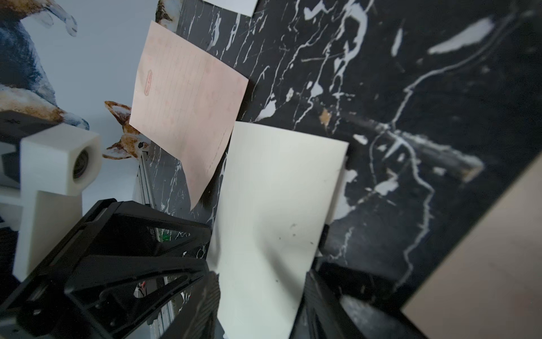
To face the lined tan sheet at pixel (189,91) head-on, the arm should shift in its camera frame up.
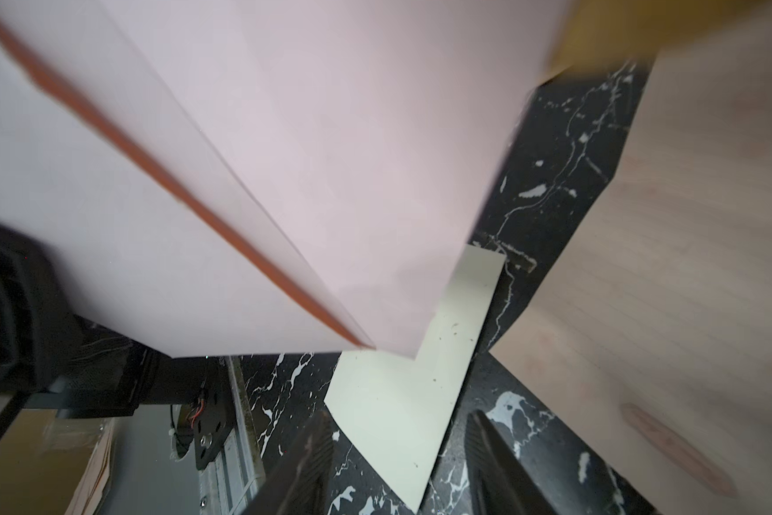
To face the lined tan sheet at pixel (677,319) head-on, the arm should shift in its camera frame up.
